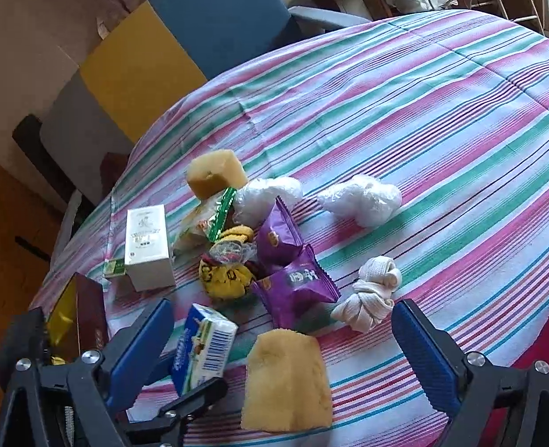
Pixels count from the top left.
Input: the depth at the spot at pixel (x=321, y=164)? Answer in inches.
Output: 11.5 in
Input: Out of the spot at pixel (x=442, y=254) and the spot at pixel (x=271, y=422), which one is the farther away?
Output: The spot at pixel (x=442, y=254)
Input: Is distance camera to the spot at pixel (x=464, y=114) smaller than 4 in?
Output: Nope
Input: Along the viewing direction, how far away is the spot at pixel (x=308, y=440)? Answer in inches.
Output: 5.9 in
